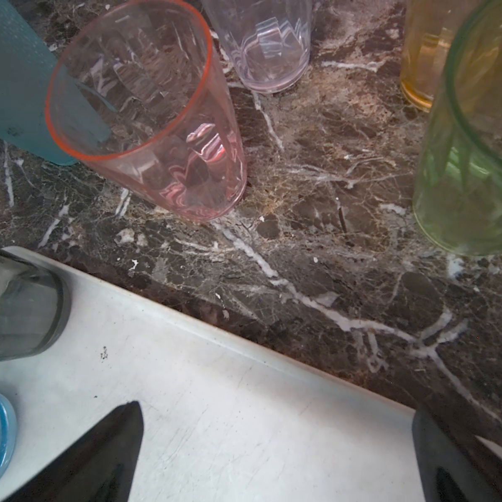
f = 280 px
(1) Lateral offset direction of the short pink tumbler near 132,65 relative to the TCP: left or right?
Solution: left
(2) How close are the fingertips to the tall amber tumbler near 436,18, distance-wise? (Unit: centimetres) Just the number.
Solution: 19.0
(3) i need the depth for the short pink tumbler near 132,65
(Unit: centimetres) Just the number.
Solution: 15.5
(4) Say whether I should move up or down, in my camera's view, to point at the short pink tumbler near 132,65.
Solution: up
